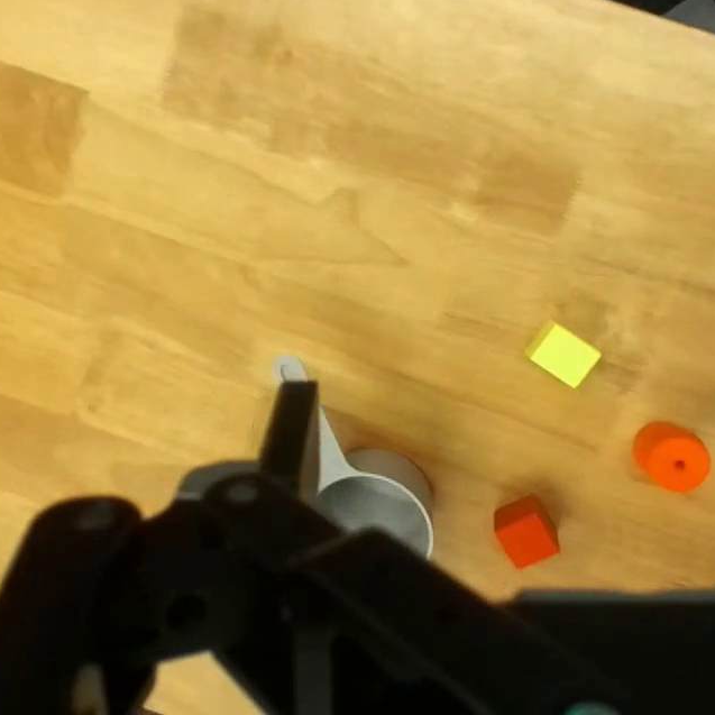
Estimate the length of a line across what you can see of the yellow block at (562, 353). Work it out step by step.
Actual span ≈ 3.9 cm
Edges: (536, 336), (589, 371)
Span in the image = √((589 − 536)² + (371 − 336)²) = 64 px
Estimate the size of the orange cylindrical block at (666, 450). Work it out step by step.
Actual span ≈ 4.8 cm
Edges: (643, 427), (700, 483)
Span in the image = √((700 − 643)² + (483 − 427)²) = 80 px
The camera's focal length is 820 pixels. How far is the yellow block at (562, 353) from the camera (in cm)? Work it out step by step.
Distance = focal length × actual span ÷ span in the image = 820 × 3.9 ÷ 64 = 50.0 cm
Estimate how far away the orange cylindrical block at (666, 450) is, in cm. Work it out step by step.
Distance = focal length × actual span ÷ span in the image = 820 × 4.8 ÷ 80 = 49.2 cm
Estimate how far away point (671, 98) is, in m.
0.489
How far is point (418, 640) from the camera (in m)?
0.080
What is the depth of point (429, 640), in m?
0.080
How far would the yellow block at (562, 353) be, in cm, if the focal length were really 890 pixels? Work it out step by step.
Distance = focal length × actual span ÷ span in the image = 890 × 3.9 ÷ 64 = 54.2 cm
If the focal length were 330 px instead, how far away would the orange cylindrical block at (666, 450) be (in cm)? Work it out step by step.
Distance = focal length × actual span ÷ span in the image = 330 × 4.8 ÷ 80 = 19.8 cm
